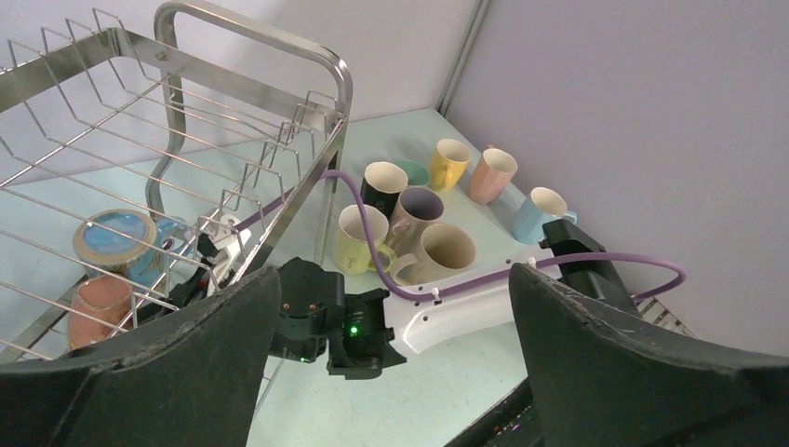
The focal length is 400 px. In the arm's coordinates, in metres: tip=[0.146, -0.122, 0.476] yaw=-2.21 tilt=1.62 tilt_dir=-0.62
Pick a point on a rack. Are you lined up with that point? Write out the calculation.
Rack: at (86, 67)
Going straight down, the gripper lands: below the picture
Gap right in the picture ≈ -0.257 m
Gap up in the picture ≈ 0.257 m
Picture right, in the arm's axes = (cos(yaw), sin(yaw)) = (cos(-2.21), sin(-2.21)) = (-0.597, -0.803)
Picture up, in the arm's axes = (-sin(yaw), cos(yaw)) = (0.803, -0.597)
Move = gap right × picture right + gap up × picture up = -0.257 × (-0.597, -0.803) + 0.257 × (0.803, -0.597) = (0.360, 0.053) m
Target = tip + move = (0.146, -0.122) + (0.360, 0.053) = (0.506, -0.069) m
Length of the move = √(0.360² + 0.053²) = 0.364 m
Lined up (within 0.02 m)? 0.364 ≥ 0.02, so no
